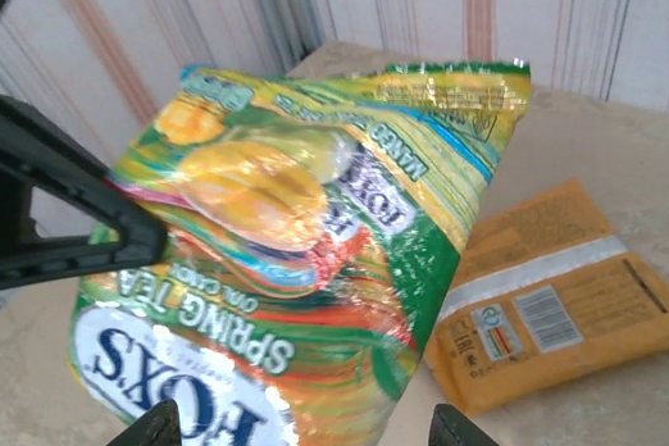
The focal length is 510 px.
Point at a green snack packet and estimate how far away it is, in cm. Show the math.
Position in the image: (314, 200)
Edges: (143, 205), (432, 327)
Size in the image = √((432 − 143)² + (327 − 205)²) = 314 px
True size ≈ 10.2 cm
Depth = focal length × true size / size in the image = 510 × 10.2 / 314 = 16.6 cm
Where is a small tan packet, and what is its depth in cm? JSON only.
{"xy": [551, 303], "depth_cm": 35.0}
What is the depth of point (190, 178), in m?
0.17
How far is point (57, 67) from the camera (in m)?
0.56
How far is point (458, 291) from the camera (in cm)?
36.9
